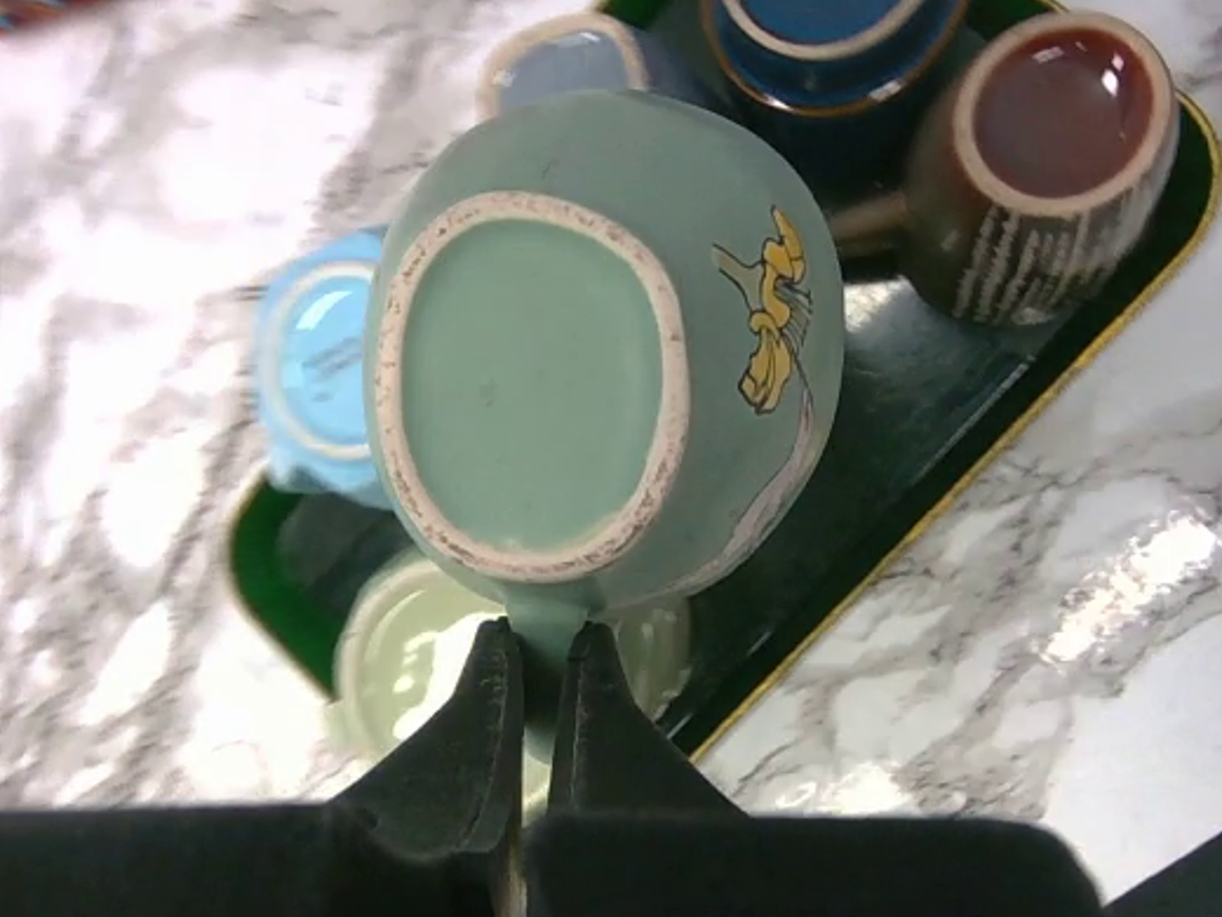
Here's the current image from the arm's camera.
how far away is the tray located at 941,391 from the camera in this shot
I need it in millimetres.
284 millimetres

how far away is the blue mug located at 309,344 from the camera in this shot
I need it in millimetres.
222 millimetres

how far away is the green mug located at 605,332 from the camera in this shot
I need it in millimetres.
110 millimetres

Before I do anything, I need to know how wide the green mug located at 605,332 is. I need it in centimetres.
6.7 centimetres

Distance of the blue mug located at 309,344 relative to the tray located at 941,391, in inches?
7.4 inches

